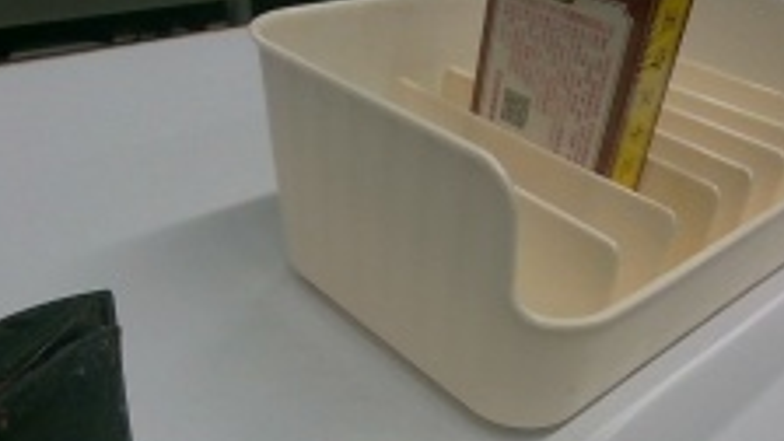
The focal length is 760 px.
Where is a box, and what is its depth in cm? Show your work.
Position in the image: (579, 43)
Opposite edges: (484, 22), (669, 76)
Span in the image = sqrt((669 - 484)^2 + (76 - 22)^2) = 193 px
Physical span: about 6.5 cm
Distance from the camera = focal length * physical span / span in the image = 760 * 6.5 / 193 = 25.6 cm
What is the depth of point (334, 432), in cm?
22.9
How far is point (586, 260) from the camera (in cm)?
21.1
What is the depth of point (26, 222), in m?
0.307
